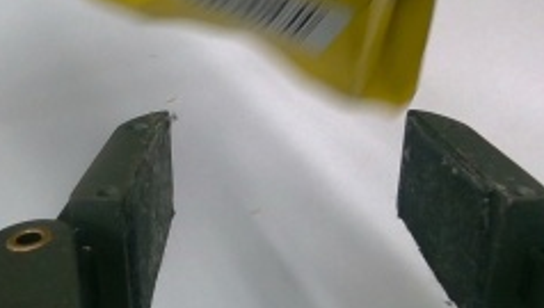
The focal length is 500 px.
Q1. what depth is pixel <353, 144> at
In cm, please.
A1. about 20.0 centimeters

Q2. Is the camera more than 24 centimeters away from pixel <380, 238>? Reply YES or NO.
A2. NO

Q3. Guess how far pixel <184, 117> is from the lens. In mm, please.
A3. about 217 millimeters

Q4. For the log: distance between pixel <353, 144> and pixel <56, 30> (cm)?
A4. about 17.4 centimeters

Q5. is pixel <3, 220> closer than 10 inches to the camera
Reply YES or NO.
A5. YES

